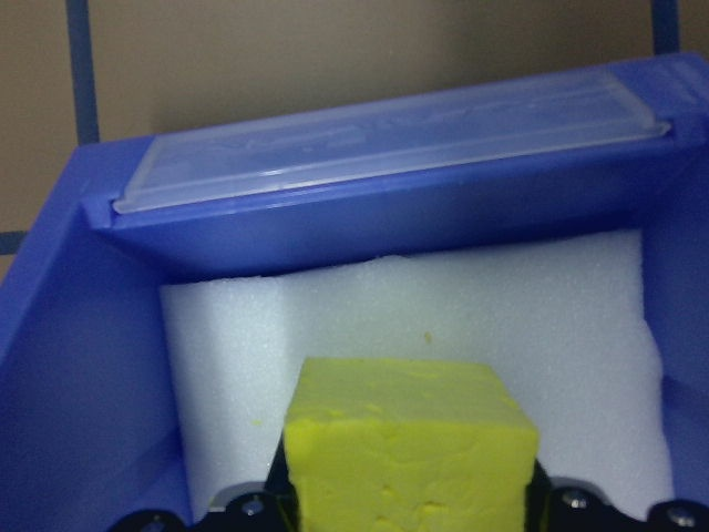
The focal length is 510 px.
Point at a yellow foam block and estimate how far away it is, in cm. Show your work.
Location: (400, 446)
Opposite edges: (285, 444), (537, 444)
Size in pixels = 537 - 285 = 252 px
Real size ≈ 6.5 cm
Distance from the camera = focal length · real size / size in pixels = 510 · 6.5 / 252 = 13.2 cm
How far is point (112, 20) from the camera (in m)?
0.23
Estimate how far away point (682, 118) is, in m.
0.15
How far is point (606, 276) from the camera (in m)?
0.19
